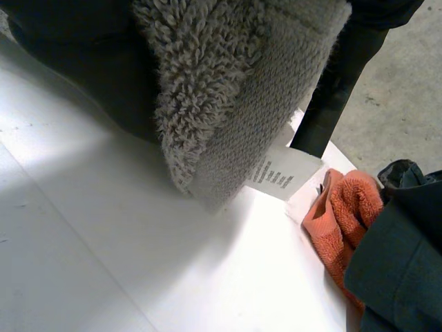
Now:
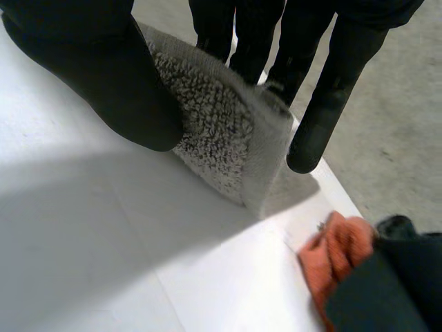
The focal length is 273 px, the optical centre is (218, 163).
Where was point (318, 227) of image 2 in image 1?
[318, 190]
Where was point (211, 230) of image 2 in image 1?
[197, 222]
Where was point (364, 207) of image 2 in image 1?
[357, 159]
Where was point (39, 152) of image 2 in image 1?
out of view
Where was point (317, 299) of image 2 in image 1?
[333, 272]
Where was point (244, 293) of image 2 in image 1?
[251, 288]
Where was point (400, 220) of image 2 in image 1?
[403, 165]
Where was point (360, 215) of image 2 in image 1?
[355, 168]
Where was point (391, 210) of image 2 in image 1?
[385, 157]
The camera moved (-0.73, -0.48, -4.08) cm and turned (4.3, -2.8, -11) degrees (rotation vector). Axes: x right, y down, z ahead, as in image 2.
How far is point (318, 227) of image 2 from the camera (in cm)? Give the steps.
In image 1: (318, 190)
Lens distortion: small
Corrected for the turn = (318, 190) rotated by (-4.3, 2.8, 11) degrees = (325, 232)
Shift in x = 325 - 318 = 7 px, too small to triangulate
Depth by eye ≈ 35.6 cm
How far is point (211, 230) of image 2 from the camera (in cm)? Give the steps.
In image 1: (197, 222)
Lens distortion: small
Corrected for the turn = (197, 222) rotated by (-4.3, 2.8, 11) degrees = (197, 240)
Shift in x = 197 - 211 = -14 px
Pixels from centre = 197 - 218 = -21 px
Depth = (focal length · move right - pixels from centre · move ahead) / shift = (273 · (-0.73) - (-21) · (-4.08)) / (-14) = (-199.29 - 85.68) / (-14) = -284.97 / (-14) = 20.4 cm
